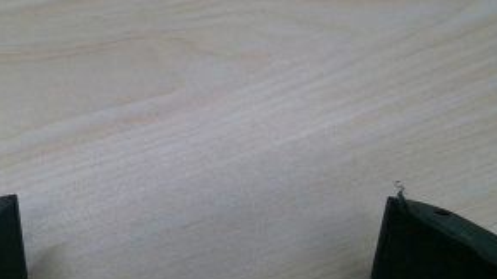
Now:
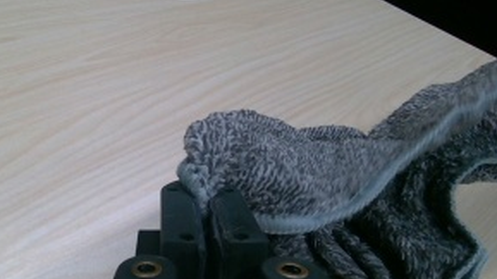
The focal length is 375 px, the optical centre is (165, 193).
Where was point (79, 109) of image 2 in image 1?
out of view
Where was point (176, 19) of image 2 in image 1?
out of view
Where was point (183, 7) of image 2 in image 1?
out of view
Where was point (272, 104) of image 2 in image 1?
out of view
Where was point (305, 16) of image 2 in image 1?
out of view
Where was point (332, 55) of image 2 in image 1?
out of view
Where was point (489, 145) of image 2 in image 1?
out of view
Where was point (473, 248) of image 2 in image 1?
out of view
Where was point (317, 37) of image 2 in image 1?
out of view
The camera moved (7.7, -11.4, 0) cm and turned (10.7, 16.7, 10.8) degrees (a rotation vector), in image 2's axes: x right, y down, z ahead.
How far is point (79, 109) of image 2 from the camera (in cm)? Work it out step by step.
In image 1: out of view, so can't triangulate
Depth: about 27.3 cm
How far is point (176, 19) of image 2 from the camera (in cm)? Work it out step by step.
In image 1: out of view, so can't triangulate
Depth: about 37.8 cm
